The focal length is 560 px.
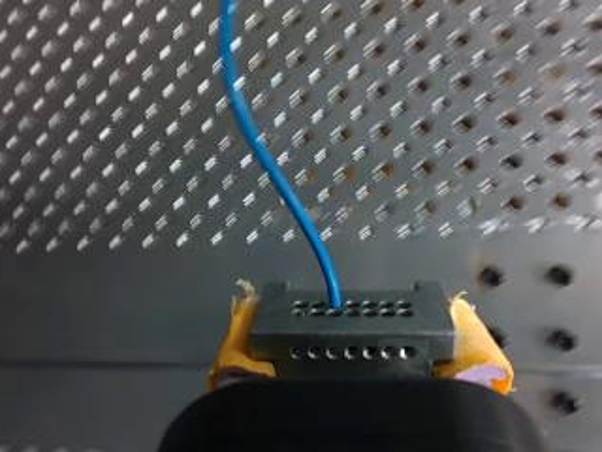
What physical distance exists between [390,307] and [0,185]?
0.293 m

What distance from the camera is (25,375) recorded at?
1.109 ft

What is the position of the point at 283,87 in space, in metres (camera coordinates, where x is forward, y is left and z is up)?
(0.289, 0.009, 0.070)

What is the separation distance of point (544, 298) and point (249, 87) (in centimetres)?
17.8

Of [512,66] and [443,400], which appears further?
[512,66]

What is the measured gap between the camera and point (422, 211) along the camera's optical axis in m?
0.272

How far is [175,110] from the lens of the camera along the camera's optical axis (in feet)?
1.004

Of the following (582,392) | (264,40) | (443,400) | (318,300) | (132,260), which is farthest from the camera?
(132,260)

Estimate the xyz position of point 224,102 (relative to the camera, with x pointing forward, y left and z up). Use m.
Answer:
(0.298, 0.039, 0.064)

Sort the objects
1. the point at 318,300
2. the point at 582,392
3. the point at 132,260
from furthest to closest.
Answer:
the point at 132,260
the point at 582,392
the point at 318,300

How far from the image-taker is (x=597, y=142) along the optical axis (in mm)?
248

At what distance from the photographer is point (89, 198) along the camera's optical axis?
32.2 centimetres

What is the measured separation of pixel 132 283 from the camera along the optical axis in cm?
31.7

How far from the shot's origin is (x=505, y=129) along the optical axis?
0.851 feet

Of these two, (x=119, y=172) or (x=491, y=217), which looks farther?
(x=119, y=172)

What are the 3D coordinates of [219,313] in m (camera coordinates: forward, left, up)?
(0.303, 0.043, -0.046)

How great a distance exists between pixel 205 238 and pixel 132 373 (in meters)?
0.087

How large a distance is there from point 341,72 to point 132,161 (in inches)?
4.80

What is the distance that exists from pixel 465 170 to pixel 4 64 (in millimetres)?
262

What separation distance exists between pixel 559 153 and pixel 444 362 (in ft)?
0.586

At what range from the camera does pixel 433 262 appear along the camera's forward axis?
0.886 ft

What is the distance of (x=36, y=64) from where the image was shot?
12.99 inches

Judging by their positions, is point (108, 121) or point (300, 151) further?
point (108, 121)
